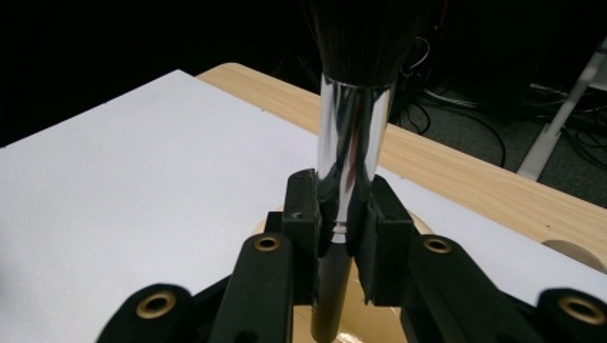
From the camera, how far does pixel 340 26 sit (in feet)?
0.166

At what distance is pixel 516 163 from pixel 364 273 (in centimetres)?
145.9

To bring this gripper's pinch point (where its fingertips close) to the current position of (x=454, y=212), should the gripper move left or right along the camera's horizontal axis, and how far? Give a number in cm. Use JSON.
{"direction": "right", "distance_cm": 12.4}

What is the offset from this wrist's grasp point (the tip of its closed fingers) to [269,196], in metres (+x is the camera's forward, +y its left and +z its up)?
(0.185, 0.041, -0.018)

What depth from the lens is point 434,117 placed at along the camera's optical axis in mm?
1513

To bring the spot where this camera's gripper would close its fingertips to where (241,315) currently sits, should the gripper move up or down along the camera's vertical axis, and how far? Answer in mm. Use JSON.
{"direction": "down", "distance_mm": 16}

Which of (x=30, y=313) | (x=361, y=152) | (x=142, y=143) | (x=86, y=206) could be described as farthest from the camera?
(x=142, y=143)

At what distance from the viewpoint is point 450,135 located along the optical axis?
141.6 cm

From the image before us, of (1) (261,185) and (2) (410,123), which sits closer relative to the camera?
(1) (261,185)

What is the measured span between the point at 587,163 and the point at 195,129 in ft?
5.018

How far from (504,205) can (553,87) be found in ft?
4.703

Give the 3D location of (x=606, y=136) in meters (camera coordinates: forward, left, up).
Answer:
(1.337, -1.309, 0.150)

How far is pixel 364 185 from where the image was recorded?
2.96 inches

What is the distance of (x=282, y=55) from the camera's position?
1.243m

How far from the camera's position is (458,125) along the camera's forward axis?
1.459m

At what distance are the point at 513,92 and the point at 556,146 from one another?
33.9 cm

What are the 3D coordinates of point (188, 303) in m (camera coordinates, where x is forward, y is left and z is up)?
(0.055, 0.020, -0.024)

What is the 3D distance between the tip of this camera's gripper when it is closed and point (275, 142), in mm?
249

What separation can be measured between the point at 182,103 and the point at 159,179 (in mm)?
147

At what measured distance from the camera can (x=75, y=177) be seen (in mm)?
333

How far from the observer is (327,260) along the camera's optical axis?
0.288 ft

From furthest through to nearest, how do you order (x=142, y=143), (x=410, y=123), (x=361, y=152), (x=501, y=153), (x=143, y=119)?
(x=410, y=123) → (x=501, y=153) → (x=143, y=119) → (x=142, y=143) → (x=361, y=152)

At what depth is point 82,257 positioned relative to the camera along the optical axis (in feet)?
0.855

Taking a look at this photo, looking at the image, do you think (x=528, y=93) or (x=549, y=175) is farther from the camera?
(x=528, y=93)

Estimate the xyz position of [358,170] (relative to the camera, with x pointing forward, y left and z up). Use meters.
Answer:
(0.071, -0.013, 0.000)

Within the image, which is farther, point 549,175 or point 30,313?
point 549,175

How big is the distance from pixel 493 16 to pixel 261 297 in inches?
59.10
